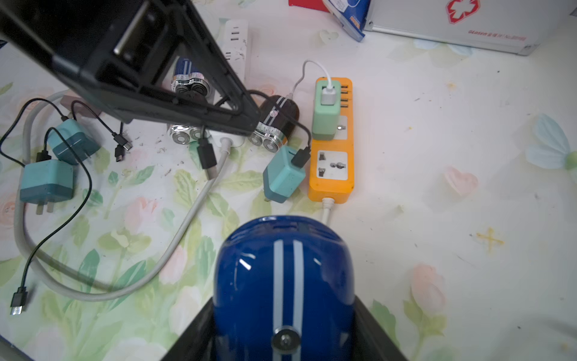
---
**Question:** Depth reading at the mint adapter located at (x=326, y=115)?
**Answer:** about 19.9 centimetres

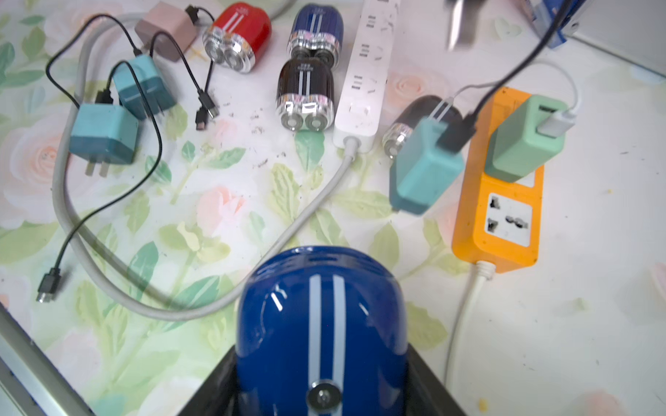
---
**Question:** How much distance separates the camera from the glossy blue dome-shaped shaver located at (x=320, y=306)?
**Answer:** about 6.4 centimetres

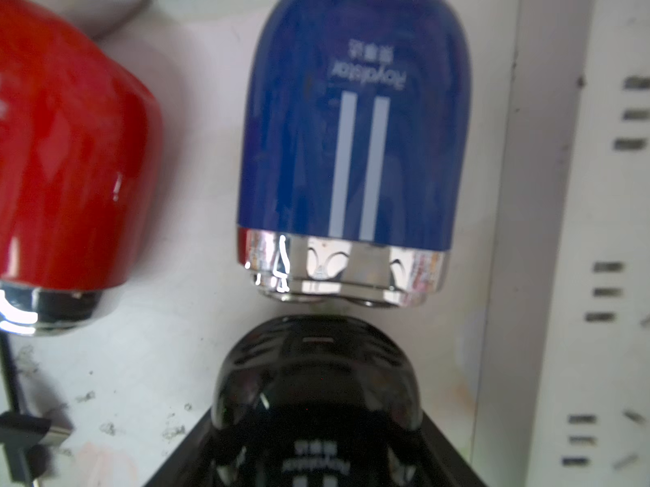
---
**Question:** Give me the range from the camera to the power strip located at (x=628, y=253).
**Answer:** about 7.3 centimetres

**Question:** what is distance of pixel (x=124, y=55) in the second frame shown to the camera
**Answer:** about 26.4 centimetres

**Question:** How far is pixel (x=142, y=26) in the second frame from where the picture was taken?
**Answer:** about 25.3 centimetres

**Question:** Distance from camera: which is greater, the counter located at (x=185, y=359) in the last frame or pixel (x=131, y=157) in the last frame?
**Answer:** the counter located at (x=185, y=359) in the last frame

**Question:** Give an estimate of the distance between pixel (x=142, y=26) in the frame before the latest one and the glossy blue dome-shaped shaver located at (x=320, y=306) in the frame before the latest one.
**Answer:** about 34.1 centimetres

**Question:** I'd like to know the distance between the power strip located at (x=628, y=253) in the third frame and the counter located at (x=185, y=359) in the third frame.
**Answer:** about 13.4 centimetres

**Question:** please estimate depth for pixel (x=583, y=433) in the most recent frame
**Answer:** about 7.9 centimetres

